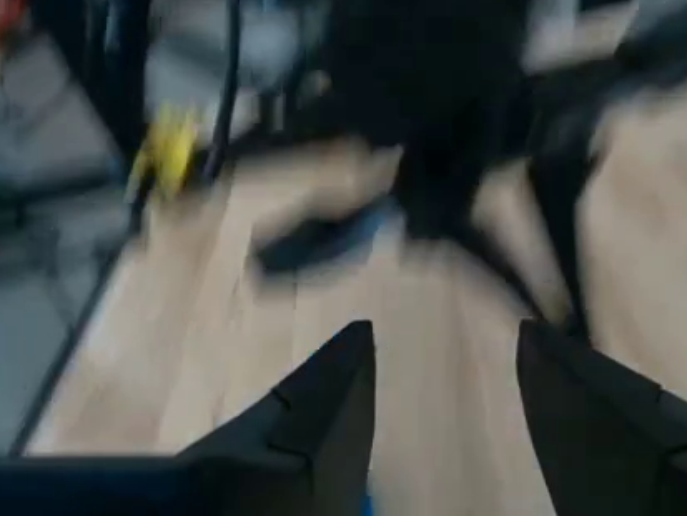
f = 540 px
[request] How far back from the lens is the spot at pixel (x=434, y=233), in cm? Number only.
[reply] 17.5
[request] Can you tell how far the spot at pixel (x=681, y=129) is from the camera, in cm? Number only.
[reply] 46.7
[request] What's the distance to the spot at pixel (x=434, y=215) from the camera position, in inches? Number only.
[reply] 6.8
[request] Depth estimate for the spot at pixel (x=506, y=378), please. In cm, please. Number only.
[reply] 32.4
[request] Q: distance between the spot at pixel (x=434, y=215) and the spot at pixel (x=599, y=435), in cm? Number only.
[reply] 11.1
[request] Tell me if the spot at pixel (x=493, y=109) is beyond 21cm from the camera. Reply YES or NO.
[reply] NO
